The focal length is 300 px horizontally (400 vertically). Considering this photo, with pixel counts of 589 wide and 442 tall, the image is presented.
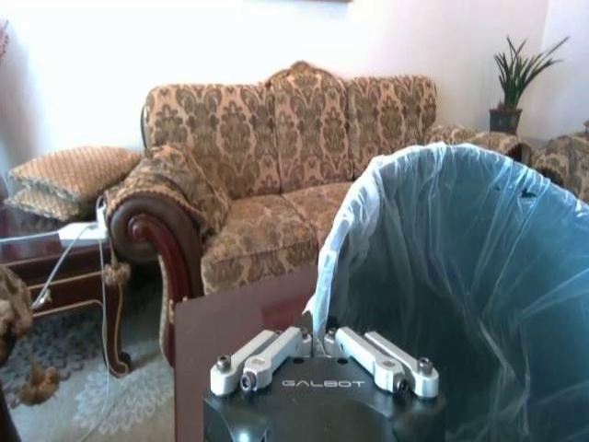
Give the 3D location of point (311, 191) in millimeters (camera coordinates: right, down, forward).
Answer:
(89, -152, 1893)

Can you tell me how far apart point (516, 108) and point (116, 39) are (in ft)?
10.538

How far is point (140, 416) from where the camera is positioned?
1.246 metres

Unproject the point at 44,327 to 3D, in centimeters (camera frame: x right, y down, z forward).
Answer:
(-132.0, 41.0, 154.8)

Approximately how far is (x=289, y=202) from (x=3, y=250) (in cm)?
129.8

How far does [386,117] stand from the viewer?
7.012 ft

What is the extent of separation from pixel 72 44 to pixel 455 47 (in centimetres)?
288.2

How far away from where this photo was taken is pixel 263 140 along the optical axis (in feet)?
6.192

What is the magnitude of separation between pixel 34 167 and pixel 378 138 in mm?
1991

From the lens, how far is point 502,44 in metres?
2.815

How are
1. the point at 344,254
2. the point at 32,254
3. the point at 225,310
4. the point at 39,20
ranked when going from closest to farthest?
the point at 344,254, the point at 225,310, the point at 32,254, the point at 39,20

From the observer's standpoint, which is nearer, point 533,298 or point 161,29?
point 533,298

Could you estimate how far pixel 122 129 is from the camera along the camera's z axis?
1889mm

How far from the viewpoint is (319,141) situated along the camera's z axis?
6.601 ft

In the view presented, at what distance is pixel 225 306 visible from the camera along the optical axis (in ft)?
2.807

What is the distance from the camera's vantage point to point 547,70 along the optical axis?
2.958m

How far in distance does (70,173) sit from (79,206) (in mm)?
143

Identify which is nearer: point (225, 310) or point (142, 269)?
point (225, 310)

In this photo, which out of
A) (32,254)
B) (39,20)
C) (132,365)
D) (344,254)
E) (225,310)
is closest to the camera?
(344,254)

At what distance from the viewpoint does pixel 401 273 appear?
0.267m

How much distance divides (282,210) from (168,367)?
0.802 metres

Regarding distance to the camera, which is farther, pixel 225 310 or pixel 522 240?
pixel 225 310

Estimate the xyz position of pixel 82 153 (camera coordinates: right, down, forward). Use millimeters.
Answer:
(-1130, -274, 1560)
